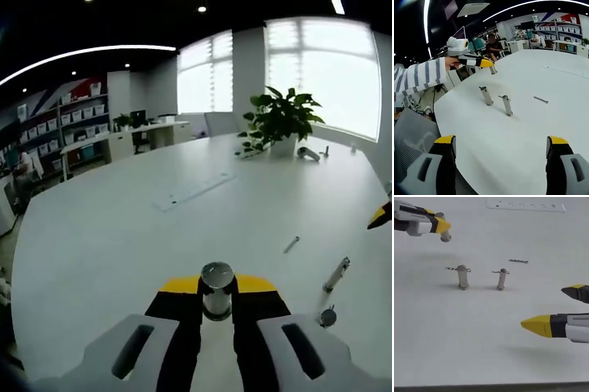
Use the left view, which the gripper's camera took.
Is the distance from the camera to the surface at [118, 94] smaller than the distance from the camera to the potted plant seen at [280, 122]?
A: No B: Yes
A
What distance separates the surface at [335, 290] from the camera?
A: 4.3 centimetres B: 16.5 centimetres C: 8.4 centimetres D: 2.2 centimetres
B
What's the depth of the surface at [307, 244] in this frame?
A: 26.1 centimetres B: 7.2 centimetres C: 3.7 centimetres D: 13.7 centimetres
A
